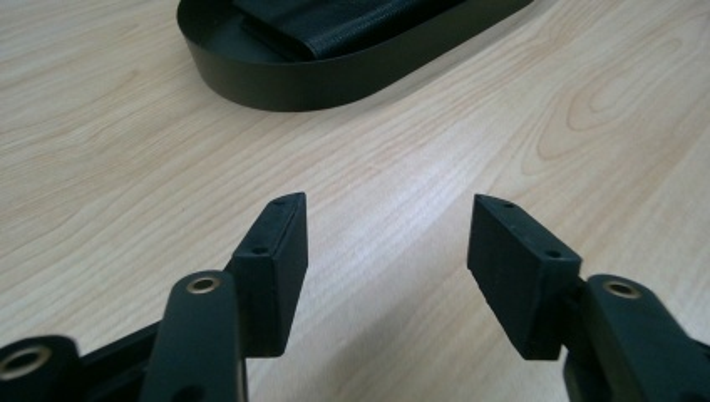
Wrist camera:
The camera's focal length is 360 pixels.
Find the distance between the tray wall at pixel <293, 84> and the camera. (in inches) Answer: 7.6 inches.
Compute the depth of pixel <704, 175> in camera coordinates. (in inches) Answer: 6.6 inches.
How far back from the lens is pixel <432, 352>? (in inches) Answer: 5.0 inches.
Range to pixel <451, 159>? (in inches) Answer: 7.1 inches.
